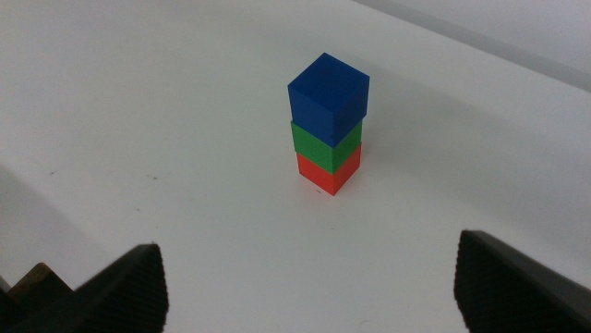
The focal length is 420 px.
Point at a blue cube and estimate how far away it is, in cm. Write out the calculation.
Location: (329, 89)
Opposite edges: (307, 130), (348, 66)
Size in the image = sqrt((348 - 307)^2 + (130 - 66)^2) = 76 px
True size: about 6.7 cm
Distance from the camera = focal length * true size / size in the image = 420 * 6.7 / 76 = 37.0 cm
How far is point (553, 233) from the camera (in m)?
0.417
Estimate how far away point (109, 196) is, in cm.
47.0
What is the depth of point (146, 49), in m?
0.580
